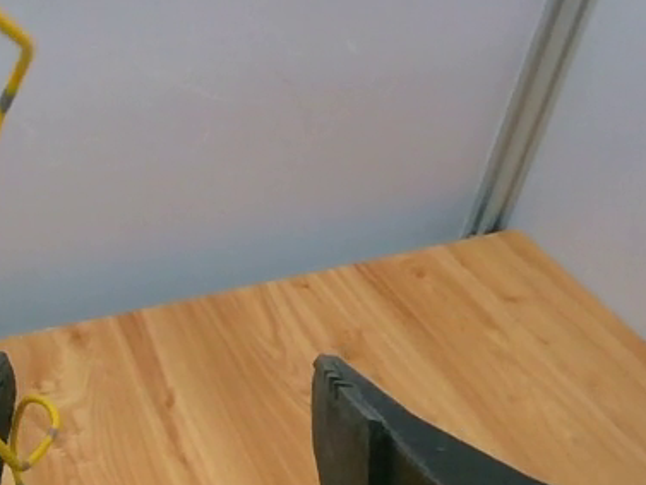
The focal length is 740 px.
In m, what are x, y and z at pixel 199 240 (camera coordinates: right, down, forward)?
(-0.122, -0.001, 0.712)

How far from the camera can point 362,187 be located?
77.6 centimetres

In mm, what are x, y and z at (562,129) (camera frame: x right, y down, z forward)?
(233, -111, 789)

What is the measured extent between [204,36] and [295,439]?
32.7 centimetres

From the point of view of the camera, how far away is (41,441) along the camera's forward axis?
528 millimetres

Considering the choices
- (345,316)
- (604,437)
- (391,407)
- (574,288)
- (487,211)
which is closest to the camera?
(391,407)

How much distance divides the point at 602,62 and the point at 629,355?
0.270m

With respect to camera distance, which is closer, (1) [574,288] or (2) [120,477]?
(2) [120,477]

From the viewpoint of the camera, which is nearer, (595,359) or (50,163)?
(50,163)

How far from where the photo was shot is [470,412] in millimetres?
635

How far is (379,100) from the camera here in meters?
0.716

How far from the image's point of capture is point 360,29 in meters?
0.658

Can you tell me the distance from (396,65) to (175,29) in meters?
0.222

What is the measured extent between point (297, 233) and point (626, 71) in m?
0.331

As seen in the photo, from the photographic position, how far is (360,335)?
0.685 meters

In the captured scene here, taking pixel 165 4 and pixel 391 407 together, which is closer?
pixel 391 407

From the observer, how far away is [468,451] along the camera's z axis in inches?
3.85

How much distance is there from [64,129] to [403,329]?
0.353 m

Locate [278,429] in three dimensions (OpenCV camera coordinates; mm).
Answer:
(-37, 149, 583)

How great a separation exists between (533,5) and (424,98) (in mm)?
128

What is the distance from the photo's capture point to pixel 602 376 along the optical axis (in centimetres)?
69.8

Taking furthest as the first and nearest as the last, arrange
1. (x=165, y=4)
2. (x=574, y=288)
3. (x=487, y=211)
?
(x=487, y=211) > (x=574, y=288) > (x=165, y=4)

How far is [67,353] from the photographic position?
0.603 metres
